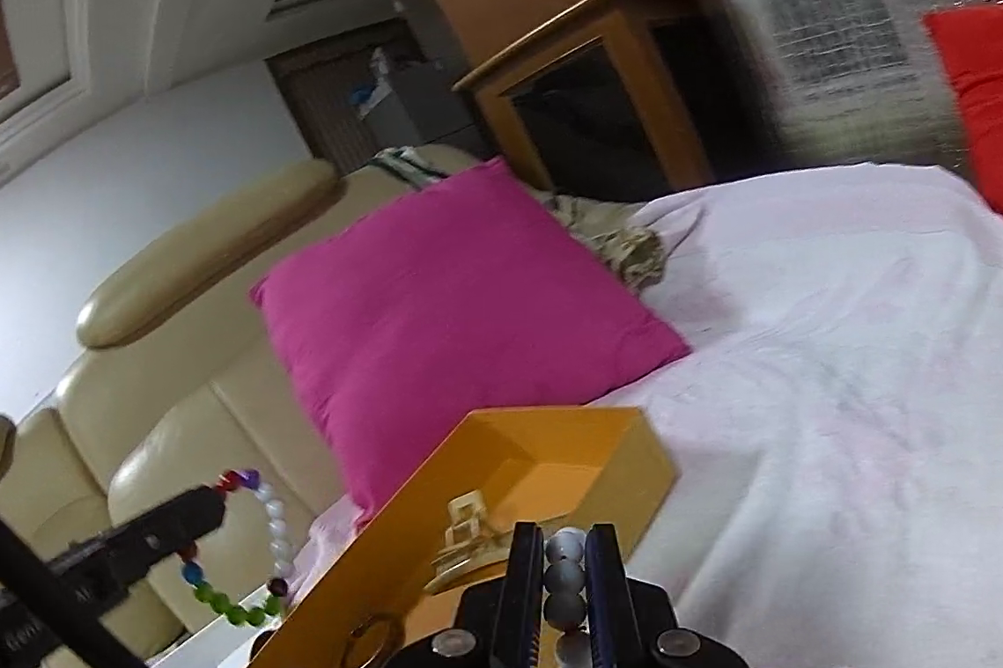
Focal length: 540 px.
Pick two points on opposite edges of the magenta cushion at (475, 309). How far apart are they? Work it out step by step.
Real size: about 35.1 cm
Edge pixels: (298, 400), (590, 252)
Apparent size = sqrt((590 - 298)^2 + (400 - 252)^2) = 327 px
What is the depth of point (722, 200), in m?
0.648
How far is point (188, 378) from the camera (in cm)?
61.4
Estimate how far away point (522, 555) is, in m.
0.107
